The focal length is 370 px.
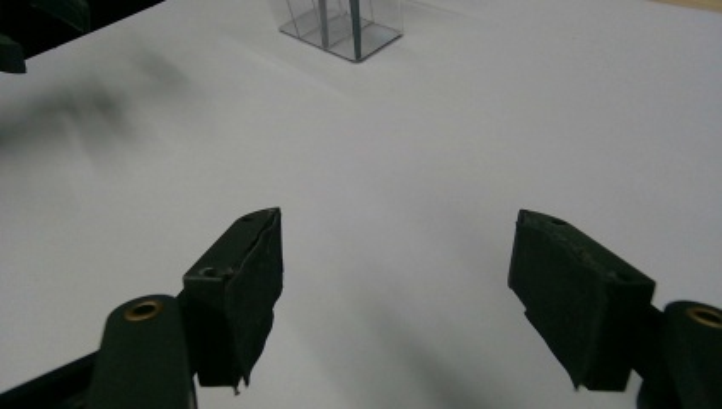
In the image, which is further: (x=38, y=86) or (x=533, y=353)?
(x=38, y=86)

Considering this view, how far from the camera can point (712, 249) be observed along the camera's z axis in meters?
0.16

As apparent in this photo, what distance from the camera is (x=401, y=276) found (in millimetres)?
180

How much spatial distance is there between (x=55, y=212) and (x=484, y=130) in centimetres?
29.9

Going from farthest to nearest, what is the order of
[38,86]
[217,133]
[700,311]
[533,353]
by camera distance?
1. [38,86]
2. [217,133]
3. [533,353]
4. [700,311]

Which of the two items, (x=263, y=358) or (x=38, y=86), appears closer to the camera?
(x=263, y=358)

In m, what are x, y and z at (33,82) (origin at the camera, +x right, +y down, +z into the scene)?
(-0.355, -0.132, 0.399)

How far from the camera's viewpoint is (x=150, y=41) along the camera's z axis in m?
0.42

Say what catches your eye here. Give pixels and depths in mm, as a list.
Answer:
- holder (344, 24): 287 mm

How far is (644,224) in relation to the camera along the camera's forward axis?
175mm

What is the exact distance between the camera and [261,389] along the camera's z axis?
0.518 feet

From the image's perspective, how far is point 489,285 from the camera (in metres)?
0.17

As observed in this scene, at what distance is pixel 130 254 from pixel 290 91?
16.8 cm

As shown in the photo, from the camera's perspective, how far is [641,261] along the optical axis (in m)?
0.16

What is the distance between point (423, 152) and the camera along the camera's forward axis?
230mm

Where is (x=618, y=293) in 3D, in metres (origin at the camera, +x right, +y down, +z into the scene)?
(0.047, 0.016, 0.066)

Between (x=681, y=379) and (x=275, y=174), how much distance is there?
0.22 m

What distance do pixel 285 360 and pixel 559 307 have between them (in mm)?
123
